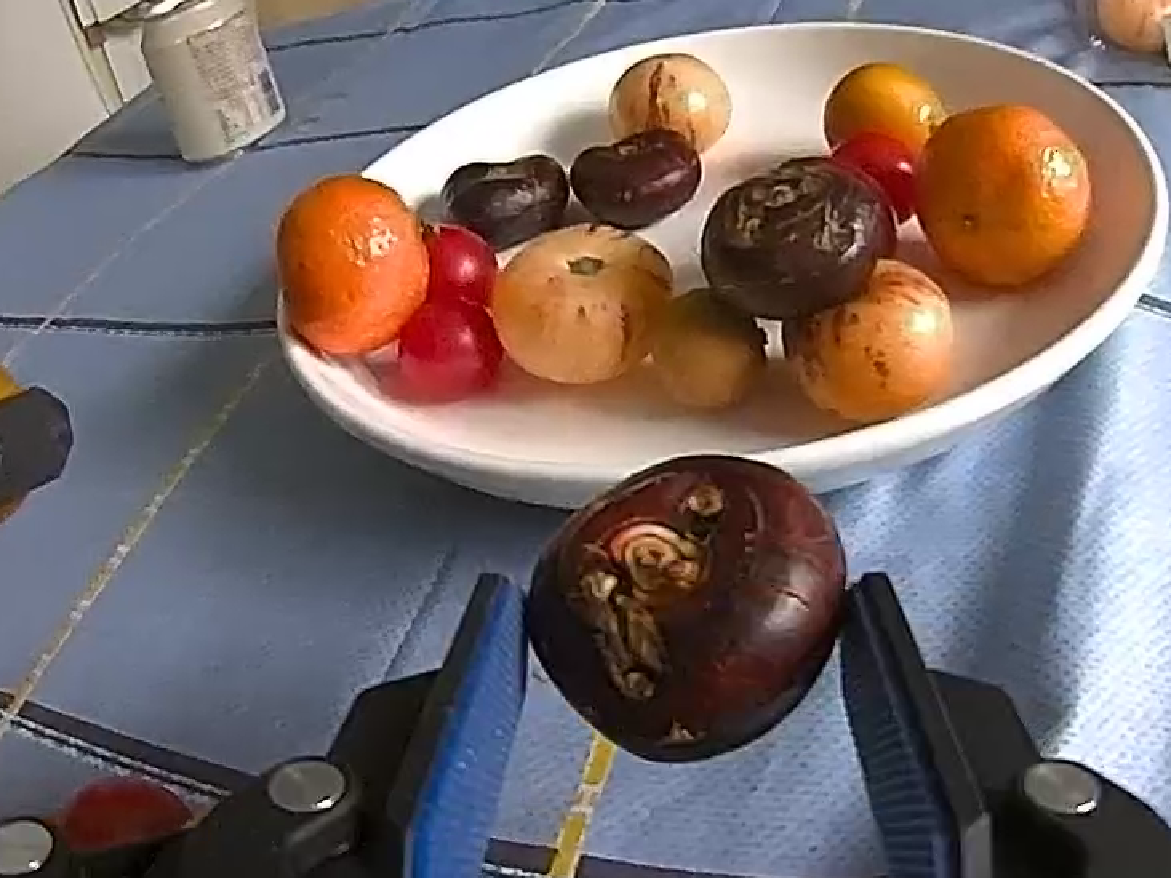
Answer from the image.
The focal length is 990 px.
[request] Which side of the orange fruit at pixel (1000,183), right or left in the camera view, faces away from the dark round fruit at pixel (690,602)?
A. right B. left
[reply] A
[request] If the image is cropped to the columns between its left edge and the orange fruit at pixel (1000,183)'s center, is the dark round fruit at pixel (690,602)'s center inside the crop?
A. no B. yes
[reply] B
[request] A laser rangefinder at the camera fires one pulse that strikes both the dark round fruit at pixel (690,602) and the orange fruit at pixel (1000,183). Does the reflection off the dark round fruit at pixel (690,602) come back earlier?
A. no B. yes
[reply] B
